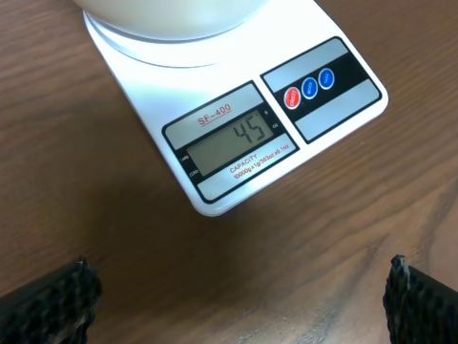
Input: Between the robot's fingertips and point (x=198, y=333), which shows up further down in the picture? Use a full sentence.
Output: Point (x=198, y=333) is further down in the picture.
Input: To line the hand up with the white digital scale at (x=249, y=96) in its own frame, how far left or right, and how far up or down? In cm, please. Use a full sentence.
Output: The in-plane displacement from the gripper axis to the white digital scale at (x=249, y=96) amounts to 0.4cm to the right and 2.9cm up.
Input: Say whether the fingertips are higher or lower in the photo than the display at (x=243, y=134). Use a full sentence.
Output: The fingertips are lower in the photo.
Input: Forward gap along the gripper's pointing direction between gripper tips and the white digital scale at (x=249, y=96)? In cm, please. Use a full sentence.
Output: Projected onto the approach axis, the distance from the fingertips to the white digital scale at (x=249, y=96) comes to 12.8cm.
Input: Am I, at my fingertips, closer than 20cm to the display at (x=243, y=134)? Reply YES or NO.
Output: YES.
